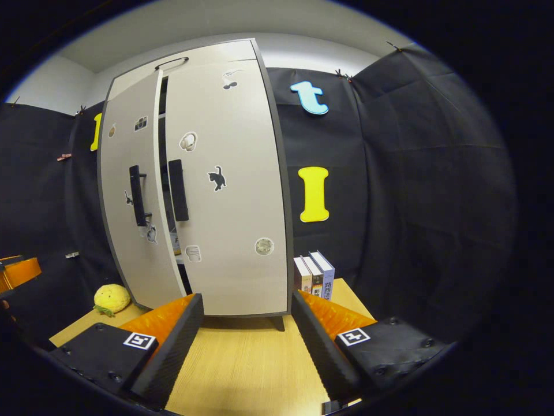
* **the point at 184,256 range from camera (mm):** 364
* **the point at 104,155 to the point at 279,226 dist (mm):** 532
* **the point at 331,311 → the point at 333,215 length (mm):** 869
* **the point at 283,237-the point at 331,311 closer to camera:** point at 331,311
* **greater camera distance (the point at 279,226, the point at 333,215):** point at 333,215
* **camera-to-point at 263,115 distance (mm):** 365
